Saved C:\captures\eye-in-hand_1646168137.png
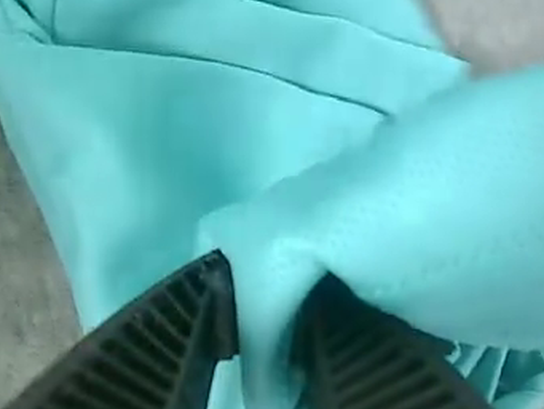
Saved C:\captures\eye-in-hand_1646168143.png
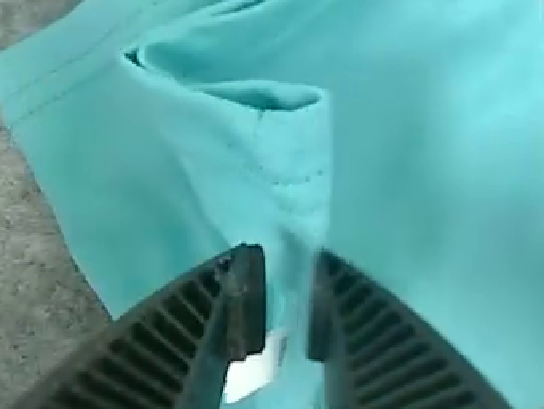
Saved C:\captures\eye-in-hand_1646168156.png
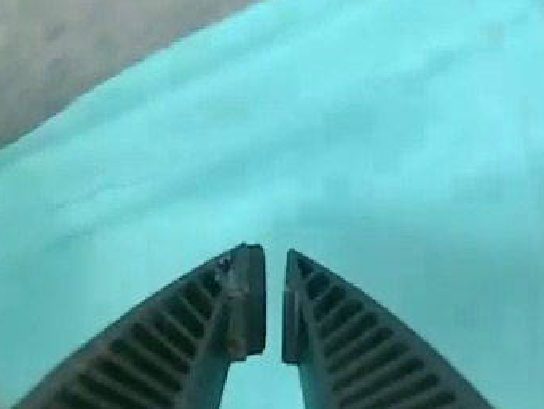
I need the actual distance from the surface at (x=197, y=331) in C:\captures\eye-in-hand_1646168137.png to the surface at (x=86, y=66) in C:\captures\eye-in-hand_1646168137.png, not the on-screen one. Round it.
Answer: That's roughly 3 in.
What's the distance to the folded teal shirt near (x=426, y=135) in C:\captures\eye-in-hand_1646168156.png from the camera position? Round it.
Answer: The folded teal shirt near (x=426, y=135) in C:\captures\eye-in-hand_1646168156.png sits about 7 in away.
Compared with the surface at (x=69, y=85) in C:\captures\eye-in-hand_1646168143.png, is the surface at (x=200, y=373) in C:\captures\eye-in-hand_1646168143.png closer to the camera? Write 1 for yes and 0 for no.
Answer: 1
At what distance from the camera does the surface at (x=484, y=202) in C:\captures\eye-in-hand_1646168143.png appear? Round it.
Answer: Looks like 8 in.
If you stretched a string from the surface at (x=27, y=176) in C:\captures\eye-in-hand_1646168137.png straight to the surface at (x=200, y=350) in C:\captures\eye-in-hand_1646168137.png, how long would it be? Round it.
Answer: Around 3 in.
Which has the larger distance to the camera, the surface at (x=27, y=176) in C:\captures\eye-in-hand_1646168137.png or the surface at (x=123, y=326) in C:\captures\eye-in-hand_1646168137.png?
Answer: The surface at (x=27, y=176) in C:\captures\eye-in-hand_1646168137.png is further away.
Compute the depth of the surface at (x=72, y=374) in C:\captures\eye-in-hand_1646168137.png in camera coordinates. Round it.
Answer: About 4 in from the camera.
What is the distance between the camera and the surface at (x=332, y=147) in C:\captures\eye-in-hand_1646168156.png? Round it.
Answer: 7 in, roughly.
